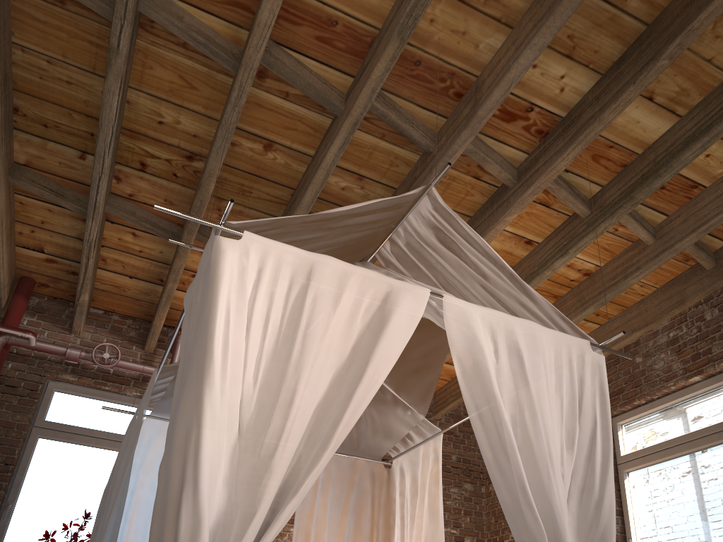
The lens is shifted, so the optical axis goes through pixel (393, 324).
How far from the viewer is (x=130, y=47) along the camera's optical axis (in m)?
3.11

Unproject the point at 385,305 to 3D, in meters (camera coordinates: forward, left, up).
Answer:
(2.41, 0.03, 0.08)

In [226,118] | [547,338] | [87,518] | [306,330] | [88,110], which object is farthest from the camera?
[87,518]

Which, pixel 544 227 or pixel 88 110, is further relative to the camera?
pixel 544 227

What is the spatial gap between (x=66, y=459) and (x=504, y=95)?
4.24 meters

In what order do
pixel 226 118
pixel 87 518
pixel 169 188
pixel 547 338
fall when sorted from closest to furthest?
pixel 547 338 < pixel 226 118 < pixel 169 188 < pixel 87 518

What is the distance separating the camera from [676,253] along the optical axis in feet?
13.7

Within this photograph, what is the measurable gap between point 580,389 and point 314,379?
1239 millimetres

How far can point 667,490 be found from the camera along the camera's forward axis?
456cm

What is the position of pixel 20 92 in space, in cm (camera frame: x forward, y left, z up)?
(352, 211, 132)

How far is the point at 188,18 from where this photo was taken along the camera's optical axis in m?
3.08

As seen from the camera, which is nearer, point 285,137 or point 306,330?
point 306,330

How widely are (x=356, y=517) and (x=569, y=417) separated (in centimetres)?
223

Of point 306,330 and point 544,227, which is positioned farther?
point 544,227

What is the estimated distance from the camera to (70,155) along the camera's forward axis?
154 inches

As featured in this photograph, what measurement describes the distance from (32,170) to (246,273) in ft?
8.97

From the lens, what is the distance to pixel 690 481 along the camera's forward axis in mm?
4408

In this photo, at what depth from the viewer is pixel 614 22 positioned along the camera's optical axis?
121 inches

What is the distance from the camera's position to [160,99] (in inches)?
139

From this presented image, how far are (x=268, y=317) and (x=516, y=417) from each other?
1073 mm

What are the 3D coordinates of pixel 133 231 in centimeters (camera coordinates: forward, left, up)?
(454, 189, 68)

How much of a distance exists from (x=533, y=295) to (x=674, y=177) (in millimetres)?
1727

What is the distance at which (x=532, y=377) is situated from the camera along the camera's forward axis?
258 centimetres
